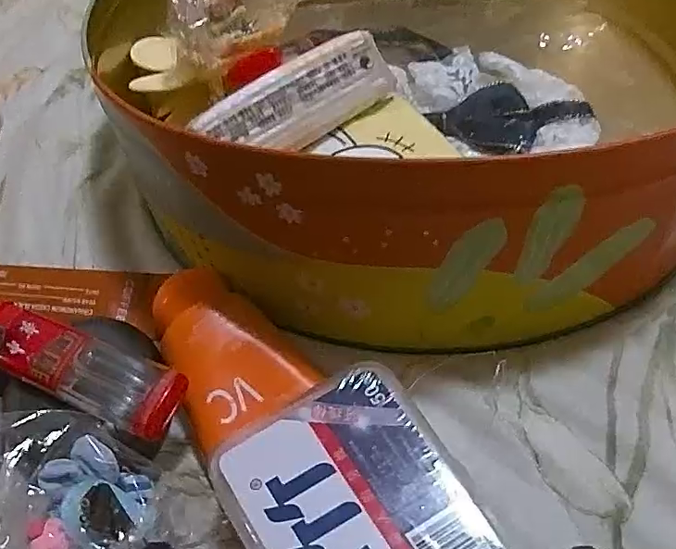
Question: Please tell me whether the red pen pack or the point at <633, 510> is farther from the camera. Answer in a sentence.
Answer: From the camera's viewpoint, the farther of the red pen pack and the point at <633, 510> is the red pen pack.

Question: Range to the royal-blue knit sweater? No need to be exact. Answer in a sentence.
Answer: I can't find the royal-blue knit sweater in this picture.

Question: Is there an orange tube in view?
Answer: Yes

